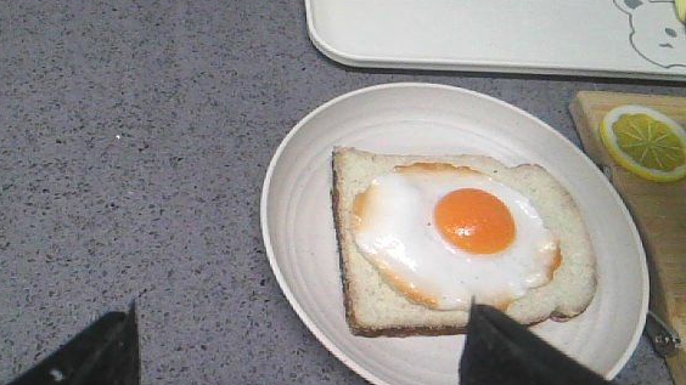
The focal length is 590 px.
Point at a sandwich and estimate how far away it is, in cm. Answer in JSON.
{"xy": [454, 235], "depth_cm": 29.9}
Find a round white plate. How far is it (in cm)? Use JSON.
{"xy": [310, 259], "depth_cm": 30.7}
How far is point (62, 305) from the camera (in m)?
0.28
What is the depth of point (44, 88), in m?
0.36
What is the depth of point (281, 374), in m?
0.28
